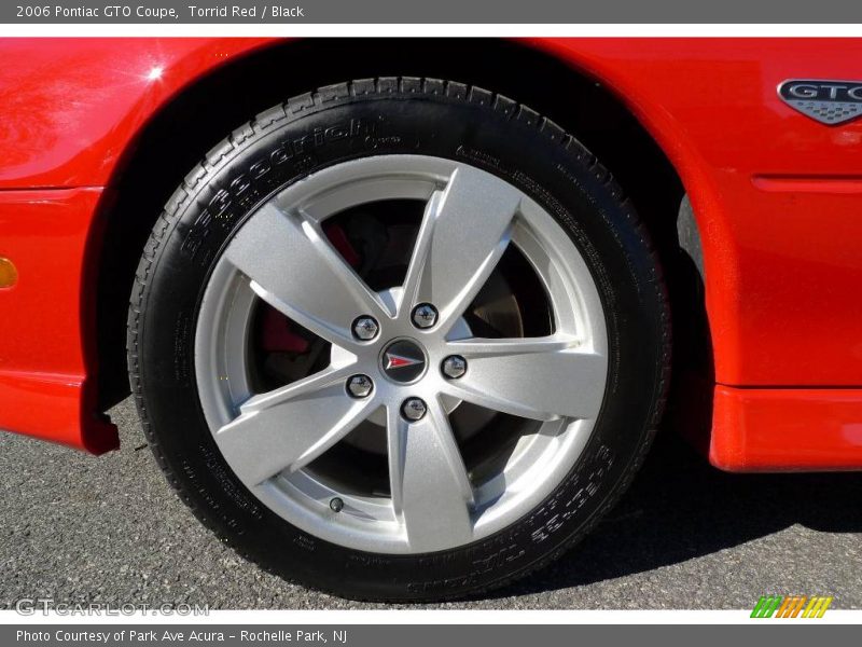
What's the straight distance from the silver alloy wheel seen at (331, 314) over to the tire seen at (429, 142)?
23cm.
The wheel arch — depth?
127cm.
Check whether the distance from the camera to the tire seen at (429, 142) exceeds 300cm. Yes or no?
No.
